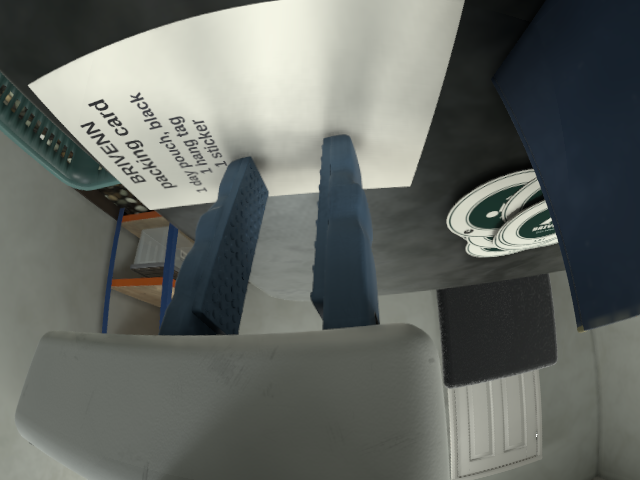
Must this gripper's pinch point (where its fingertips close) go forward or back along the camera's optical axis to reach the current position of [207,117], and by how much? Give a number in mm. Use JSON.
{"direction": "back", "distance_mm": 24}

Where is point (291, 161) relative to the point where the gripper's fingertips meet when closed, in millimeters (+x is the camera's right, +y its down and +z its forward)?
(-16, -1, 6)

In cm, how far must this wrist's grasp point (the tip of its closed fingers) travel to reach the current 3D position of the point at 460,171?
7.1

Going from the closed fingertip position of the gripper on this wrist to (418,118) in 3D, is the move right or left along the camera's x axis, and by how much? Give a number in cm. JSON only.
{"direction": "right", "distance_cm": 3.5}

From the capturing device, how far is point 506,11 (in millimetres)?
67

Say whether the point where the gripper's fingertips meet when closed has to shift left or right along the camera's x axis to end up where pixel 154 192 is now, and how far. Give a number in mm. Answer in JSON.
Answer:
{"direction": "left", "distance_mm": 91}

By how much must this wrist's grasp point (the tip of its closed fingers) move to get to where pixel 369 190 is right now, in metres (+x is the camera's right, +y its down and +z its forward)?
(0.023, 0.008, 0.034)

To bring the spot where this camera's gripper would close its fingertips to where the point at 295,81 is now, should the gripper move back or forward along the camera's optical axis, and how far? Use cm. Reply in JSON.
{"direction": "back", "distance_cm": 3.6}

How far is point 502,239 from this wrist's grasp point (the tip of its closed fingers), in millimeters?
157

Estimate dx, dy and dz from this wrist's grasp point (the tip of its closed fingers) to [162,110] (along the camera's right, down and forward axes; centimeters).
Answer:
(-6.1, -1.3, -3.1)

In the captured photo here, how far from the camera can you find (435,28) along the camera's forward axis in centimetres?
7.6

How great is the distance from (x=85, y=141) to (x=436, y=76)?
142 millimetres

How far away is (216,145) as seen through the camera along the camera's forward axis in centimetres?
12.4

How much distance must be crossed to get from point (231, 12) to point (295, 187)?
0.319 feet

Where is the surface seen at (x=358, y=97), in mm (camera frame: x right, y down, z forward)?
(14, -50, 104)

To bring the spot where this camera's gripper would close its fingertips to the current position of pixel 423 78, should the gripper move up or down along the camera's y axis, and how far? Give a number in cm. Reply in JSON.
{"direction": "up", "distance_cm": 2.1}

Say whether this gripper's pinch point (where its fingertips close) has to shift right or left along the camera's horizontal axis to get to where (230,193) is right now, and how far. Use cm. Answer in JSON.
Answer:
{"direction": "left", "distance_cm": 3.7}

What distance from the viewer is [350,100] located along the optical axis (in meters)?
0.106

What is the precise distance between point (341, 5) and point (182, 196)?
125 mm

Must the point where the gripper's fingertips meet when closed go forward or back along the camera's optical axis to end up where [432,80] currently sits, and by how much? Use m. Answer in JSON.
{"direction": "back", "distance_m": 0.036}
